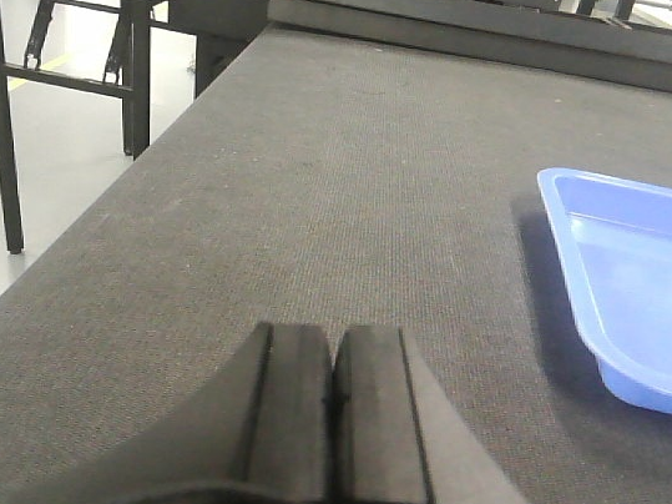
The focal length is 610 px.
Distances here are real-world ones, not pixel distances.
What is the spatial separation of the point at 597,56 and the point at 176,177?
2.471 feet

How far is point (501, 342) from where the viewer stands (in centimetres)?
35.0

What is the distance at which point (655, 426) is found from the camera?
0.309 meters

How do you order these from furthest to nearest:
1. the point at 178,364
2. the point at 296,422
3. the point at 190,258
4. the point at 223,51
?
the point at 223,51
the point at 190,258
the point at 178,364
the point at 296,422

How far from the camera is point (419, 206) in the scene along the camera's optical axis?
489 millimetres

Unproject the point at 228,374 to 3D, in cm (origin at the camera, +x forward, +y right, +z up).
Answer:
(9.4, -1.6, -1.9)

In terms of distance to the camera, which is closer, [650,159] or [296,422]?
[296,422]

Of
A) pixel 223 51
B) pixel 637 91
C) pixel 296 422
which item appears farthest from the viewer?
pixel 223 51

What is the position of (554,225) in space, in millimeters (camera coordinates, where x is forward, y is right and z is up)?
(417, 146, 18)

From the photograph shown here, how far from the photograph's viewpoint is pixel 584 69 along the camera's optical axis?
0.966 m

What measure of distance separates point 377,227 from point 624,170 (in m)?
0.325

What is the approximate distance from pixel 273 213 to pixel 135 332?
6.31 inches

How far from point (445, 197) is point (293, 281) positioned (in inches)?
7.62

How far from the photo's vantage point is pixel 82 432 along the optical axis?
0.253 metres

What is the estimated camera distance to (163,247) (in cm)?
38.2

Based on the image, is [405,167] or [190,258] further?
[405,167]

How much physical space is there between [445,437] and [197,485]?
0.116 ft

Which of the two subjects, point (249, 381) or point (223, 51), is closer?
point (249, 381)

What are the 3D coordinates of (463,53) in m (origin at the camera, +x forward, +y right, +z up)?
(0.976, 0.201, 0.315)

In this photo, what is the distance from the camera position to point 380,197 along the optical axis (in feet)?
1.618

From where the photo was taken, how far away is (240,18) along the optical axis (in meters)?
1.240

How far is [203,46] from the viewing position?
143.5 cm

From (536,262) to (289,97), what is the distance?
1.215ft
